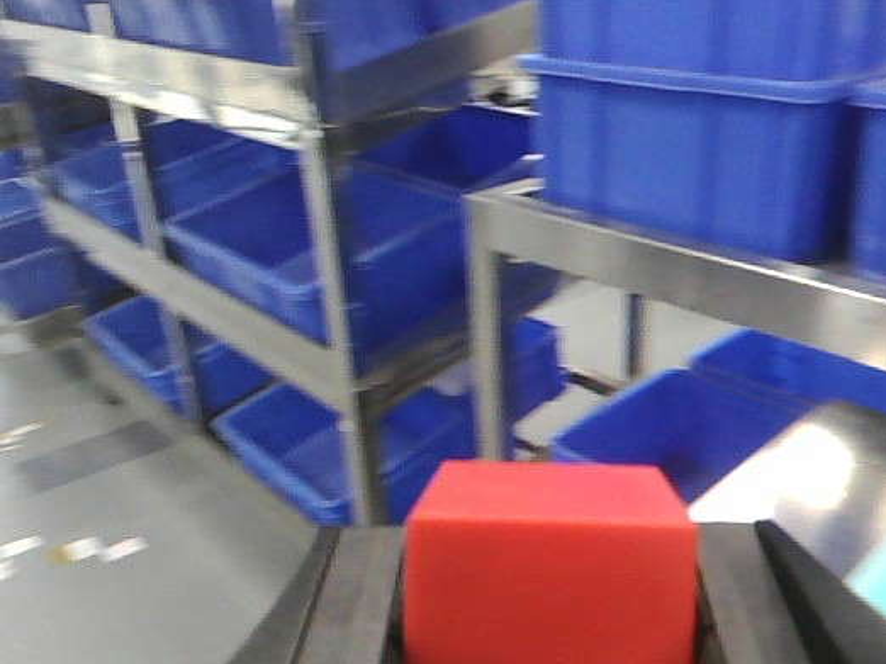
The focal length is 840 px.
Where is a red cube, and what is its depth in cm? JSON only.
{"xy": [552, 574], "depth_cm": 9.1}
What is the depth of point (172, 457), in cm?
219.9
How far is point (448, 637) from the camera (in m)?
0.093
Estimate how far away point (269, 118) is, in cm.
110.9
